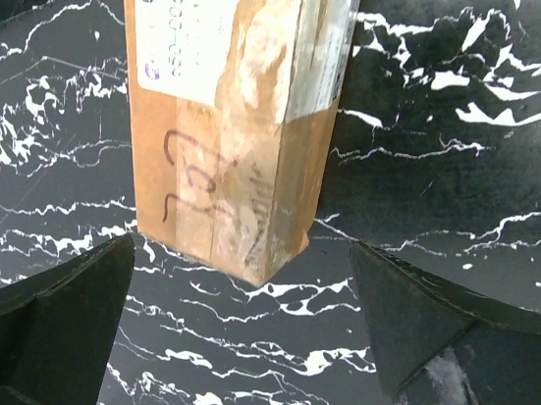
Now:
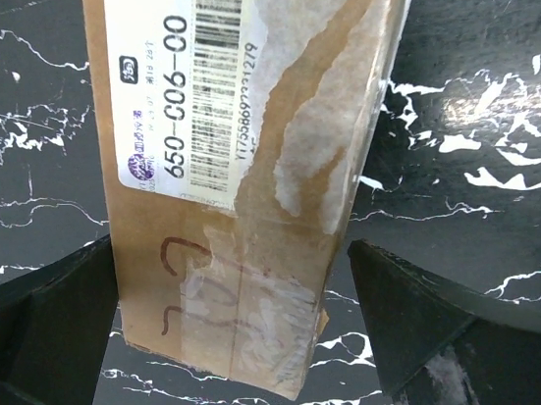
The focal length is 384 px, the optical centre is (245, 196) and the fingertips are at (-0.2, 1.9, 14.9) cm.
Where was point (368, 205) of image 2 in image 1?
[369, 143]
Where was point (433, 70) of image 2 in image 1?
[422, 9]
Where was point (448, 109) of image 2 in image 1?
[437, 47]
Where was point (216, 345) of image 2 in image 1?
[200, 231]
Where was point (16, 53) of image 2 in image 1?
[98, 16]
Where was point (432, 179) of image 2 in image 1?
[426, 116]
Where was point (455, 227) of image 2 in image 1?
[449, 164]
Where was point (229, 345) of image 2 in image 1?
[210, 230]
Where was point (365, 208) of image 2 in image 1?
[367, 146]
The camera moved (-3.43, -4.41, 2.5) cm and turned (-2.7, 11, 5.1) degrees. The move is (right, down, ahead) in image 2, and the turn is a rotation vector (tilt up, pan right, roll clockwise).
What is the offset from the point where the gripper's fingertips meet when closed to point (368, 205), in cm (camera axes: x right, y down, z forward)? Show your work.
Match in image 1: (369, 143)
Lens distortion: small
Corrected for the turn = (369, 143) rotated by (2.7, -11, -5.1) degrees = (286, 120)
Disparity in y = 120 − 205 = -85 px
Pixels from centre = 120 − 196 = -76 px
Depth = (focal length × move down − pixels from centre × move ahead) / disparity = (384 × (-4.41) − (-76) × 2.5) / (-85) = (-1693.44 − (-190)) / (-85) = -1503.44 / (-85) = 17.7 cm
Right of the camera = (x − centre x) × depth / focal length = (368 − 245) × 17.7 / 384 = 5.7 cm
Down from the camera = (y − centre y) × depth / focal length = (205 − 196) × 17.7 / 384 = 0.4 cm
From the fingertips = (right, down, depth) − fingertips = (5.7, 0.4, 17.7) − (-0.2, 1.9, 14.9) = (5.9, -1.5, 2.8) cm
Would the fingertips close on that exact spot? no
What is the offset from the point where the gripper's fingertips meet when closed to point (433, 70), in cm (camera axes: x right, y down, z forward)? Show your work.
Match in image 1: (422, 9)
Lens distortion: small
Corrected for the turn = (422, 9) rotated by (2.7, -11, -5.1) degrees = (325, -13)
Disparity in x = 325 − 433 = -108 px
Pixels from centre = 325 − 245 = 80 px
Depth = (focal length × move right − pixels from centre × move ahead) / disparity = (384 × (-3.43) − 80 × 2.5) / (-108) = (-1317.12 − 200) / (-108) = -1517.12 / (-108) = 14.0 cm
Right of the camera = (x − centre x) × depth / focal length = (433 − 245) × 14.0 / 384 = 6.9 cm
Down from the camera = (y − centre y) × depth / focal length = (70 − 196) × 14.0 / 384 = -4.6 cm
From the fingertips = (right, down, depth) − fingertips = (6.9, -4.6, 14.0) − (-0.2, 1.9, 14.9) = (7.1, -6.5, -0.9) cm
Would the fingertips close on that exact spot? no
